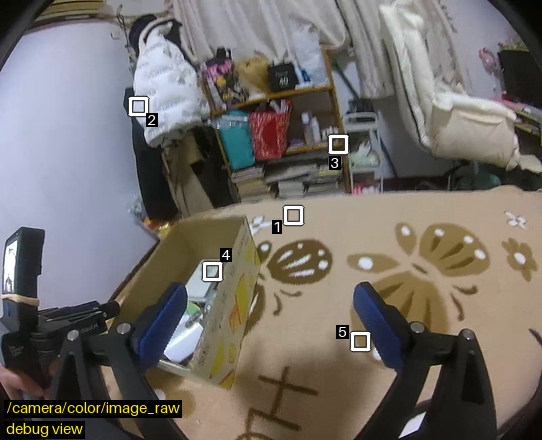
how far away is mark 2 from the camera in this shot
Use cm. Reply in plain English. The distance from the camera to mark 2 is 71.3 centimeters.
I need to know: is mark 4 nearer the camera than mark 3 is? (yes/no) yes
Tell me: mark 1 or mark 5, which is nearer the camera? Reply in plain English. Of mark 1 and mark 5, the lower depth value goes to mark 5.
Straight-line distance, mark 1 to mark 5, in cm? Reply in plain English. Taking depth into account, mark 1 and mark 5 are 34.6 centimeters apart.
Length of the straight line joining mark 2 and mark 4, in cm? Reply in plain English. The segment joining mark 2 and mark 4 has a length of 88.5 centimeters.
